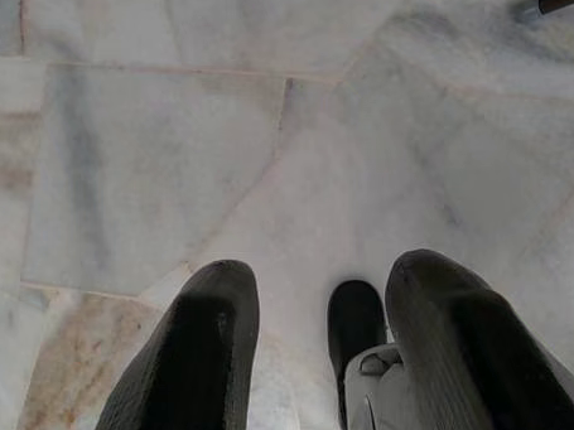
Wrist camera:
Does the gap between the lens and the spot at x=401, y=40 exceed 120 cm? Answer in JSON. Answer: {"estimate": false}
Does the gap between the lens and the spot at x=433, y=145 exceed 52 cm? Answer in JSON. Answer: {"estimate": true}
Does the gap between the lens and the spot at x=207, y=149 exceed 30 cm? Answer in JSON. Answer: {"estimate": true}
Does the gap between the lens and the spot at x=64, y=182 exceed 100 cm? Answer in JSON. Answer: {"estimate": false}
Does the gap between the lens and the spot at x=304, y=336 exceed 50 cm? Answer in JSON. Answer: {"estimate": true}
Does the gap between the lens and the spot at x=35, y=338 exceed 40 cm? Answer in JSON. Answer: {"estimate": true}
